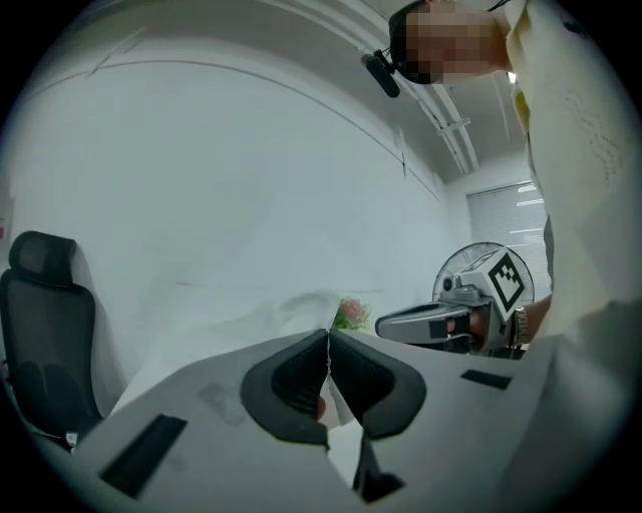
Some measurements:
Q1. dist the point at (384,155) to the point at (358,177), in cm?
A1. 44.4 centimetres

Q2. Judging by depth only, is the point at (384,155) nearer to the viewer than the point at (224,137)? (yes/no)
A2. no

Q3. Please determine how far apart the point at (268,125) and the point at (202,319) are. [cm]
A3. 82.4 centimetres

